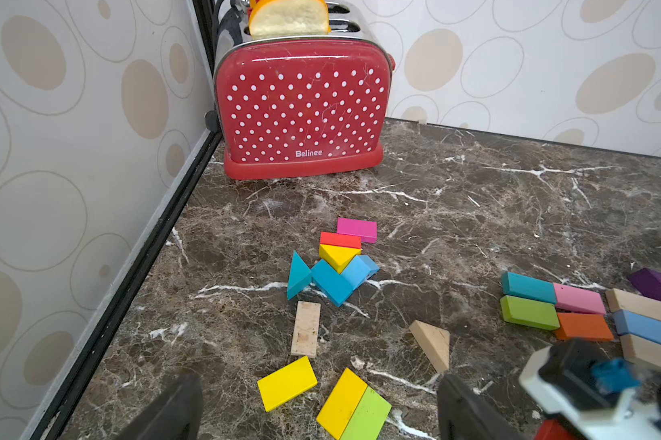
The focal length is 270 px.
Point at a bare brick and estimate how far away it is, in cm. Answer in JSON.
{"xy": [306, 328], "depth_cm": 32.9}
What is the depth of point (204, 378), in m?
0.309
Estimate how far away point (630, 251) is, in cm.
42.2
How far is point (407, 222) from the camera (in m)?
0.438
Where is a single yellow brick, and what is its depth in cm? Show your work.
Pixel: (287, 382)
Opposite edges: (261, 397), (312, 370)
Span in pixels = √((312 - 261)² + (397 - 370)²) = 58 px
Actual span ≈ 6.0 cm
Depth = focal length × actual span / span in pixels = 270 × 6.0 / 58 = 27.9 cm
